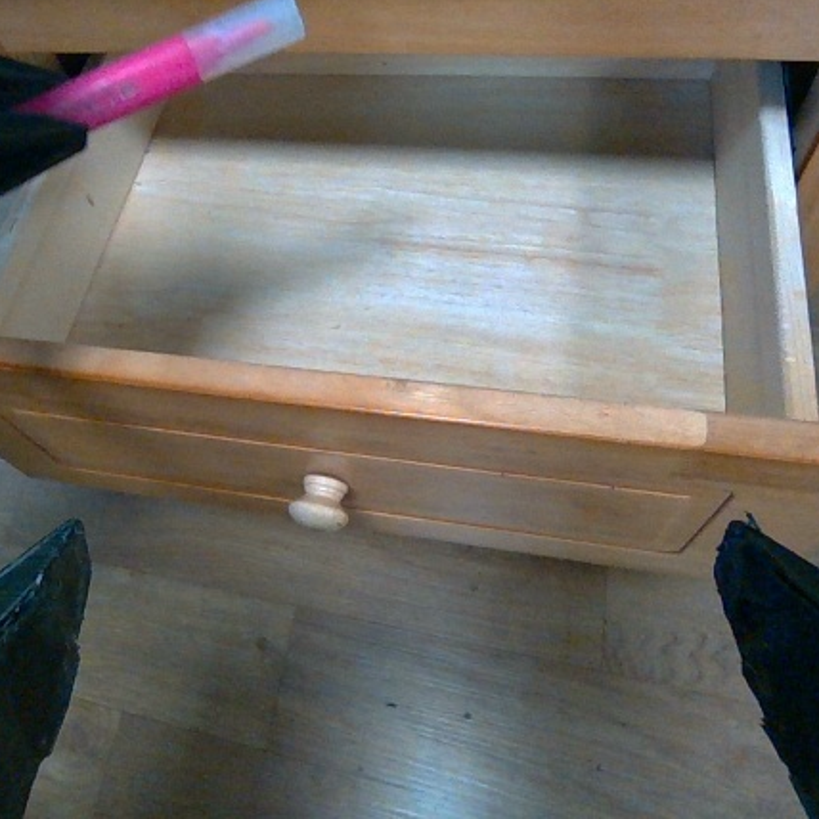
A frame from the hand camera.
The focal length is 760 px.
Measure how far the marker is from the gripper's fingertips. In inches, please.
~7 inches
